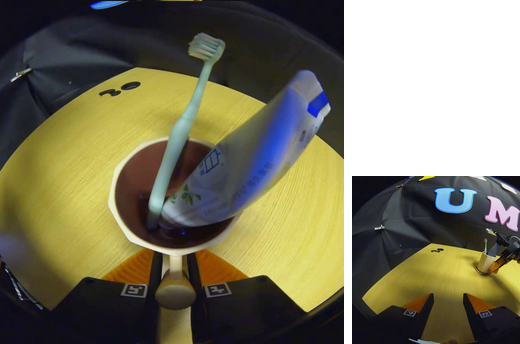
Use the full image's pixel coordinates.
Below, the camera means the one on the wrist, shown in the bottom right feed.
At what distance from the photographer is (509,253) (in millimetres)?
182

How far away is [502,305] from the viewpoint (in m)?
0.13

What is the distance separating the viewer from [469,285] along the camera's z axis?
10.03 inches

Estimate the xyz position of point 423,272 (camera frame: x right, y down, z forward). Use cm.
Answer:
(-5.6, 6.5, 33.1)

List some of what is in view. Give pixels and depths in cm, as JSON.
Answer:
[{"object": "counter", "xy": [440, 274], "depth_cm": 32.4}, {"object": "cup", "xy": [485, 262], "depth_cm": 29.2}, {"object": "coaster", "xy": [480, 272], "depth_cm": 32.0}]

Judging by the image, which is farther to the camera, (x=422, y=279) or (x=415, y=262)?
(x=415, y=262)

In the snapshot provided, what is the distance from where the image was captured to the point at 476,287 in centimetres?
24.3

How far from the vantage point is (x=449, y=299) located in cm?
20.3

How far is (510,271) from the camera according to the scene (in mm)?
311

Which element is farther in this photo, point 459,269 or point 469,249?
point 469,249

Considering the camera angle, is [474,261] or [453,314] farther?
[474,261]

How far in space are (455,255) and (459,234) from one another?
0.22 metres

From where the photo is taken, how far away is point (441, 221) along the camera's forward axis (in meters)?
0.53

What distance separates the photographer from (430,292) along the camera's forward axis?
0.23 metres

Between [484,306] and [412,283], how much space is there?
10.07 inches

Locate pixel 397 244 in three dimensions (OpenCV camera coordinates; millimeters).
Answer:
(-385, -173, 641)

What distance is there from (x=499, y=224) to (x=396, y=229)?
0.88 meters

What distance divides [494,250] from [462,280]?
0.22m
